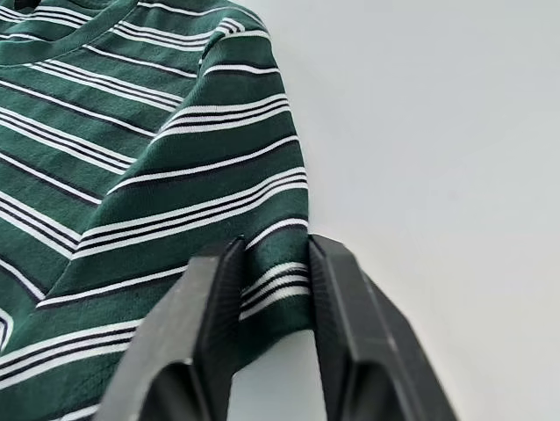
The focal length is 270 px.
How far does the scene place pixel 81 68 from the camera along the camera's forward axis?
159 mm

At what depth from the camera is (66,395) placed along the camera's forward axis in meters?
0.07

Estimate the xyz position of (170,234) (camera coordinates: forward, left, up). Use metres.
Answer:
(0.103, 0.042, -0.009)

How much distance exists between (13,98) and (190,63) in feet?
0.35

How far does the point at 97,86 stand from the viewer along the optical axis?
15.1 cm

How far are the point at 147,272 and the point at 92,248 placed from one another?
0.075ft

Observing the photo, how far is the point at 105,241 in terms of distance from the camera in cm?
9.9

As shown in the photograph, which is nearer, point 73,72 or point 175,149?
point 175,149

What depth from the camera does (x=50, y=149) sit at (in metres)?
0.13

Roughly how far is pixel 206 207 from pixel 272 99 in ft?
0.20

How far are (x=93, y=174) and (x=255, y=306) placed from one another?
0.10 meters

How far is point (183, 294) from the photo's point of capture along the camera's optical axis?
0.06m

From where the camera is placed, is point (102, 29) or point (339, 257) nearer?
point (339, 257)

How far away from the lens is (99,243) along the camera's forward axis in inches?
3.87

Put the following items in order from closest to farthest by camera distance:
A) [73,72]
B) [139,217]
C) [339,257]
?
[339,257], [139,217], [73,72]

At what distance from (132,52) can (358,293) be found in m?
0.18

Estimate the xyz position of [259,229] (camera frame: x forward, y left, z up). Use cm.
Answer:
(10.1, 0.8, -0.7)

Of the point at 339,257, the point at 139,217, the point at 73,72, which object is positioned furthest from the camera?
the point at 73,72

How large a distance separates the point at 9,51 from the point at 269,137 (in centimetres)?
19.2

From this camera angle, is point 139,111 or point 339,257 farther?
point 139,111

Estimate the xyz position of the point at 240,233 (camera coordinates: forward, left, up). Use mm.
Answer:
(103, 16, -9)

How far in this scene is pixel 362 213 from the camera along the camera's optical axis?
0.11 meters

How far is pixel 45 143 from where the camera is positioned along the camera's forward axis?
0.14m
